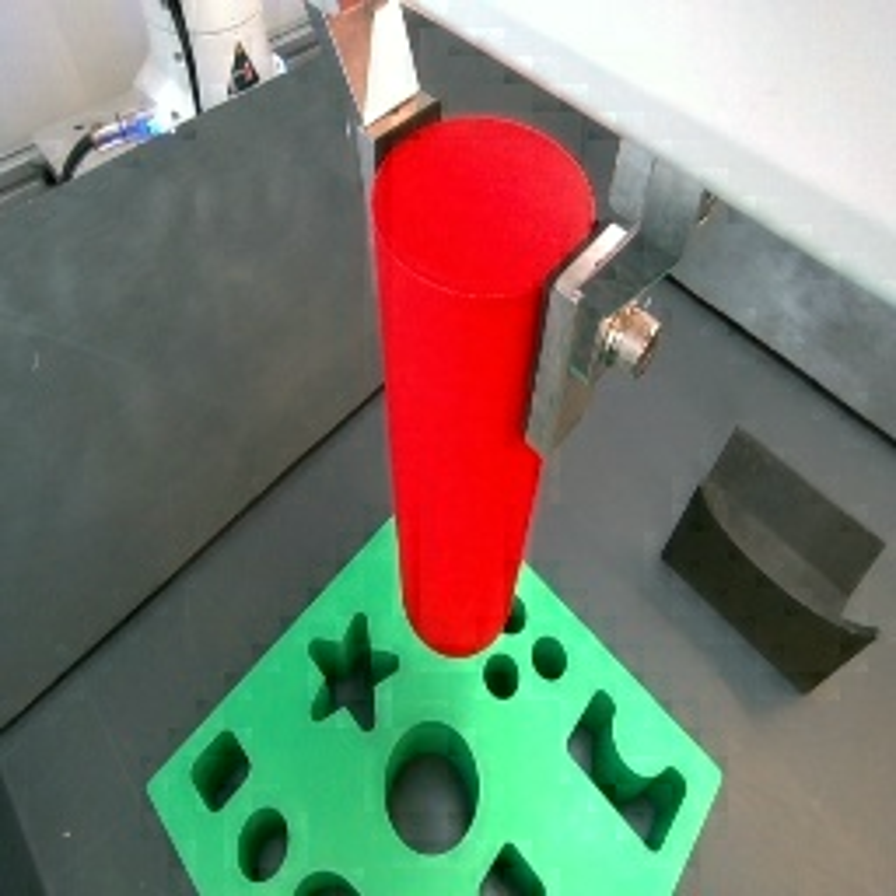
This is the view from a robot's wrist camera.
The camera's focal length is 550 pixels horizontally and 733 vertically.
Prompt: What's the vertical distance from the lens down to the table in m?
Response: 0.375 m

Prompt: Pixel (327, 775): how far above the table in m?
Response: 0.051 m

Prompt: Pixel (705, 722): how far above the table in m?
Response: 0.000 m

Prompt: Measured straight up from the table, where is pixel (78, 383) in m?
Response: 0.103 m

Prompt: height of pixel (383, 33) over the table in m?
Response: 0.316 m

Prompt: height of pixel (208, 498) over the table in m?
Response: 0.022 m

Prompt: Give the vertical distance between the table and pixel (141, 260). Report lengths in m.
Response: 0.132 m

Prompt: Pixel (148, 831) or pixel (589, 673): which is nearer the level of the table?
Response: pixel (148, 831)

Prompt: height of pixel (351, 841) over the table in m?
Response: 0.050 m

